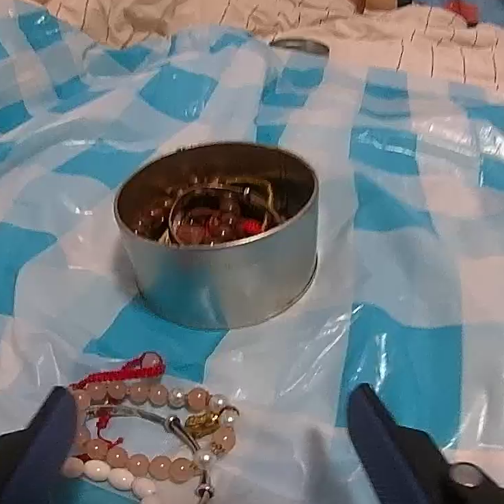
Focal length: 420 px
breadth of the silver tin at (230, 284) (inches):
3.4
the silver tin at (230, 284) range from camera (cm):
17.3
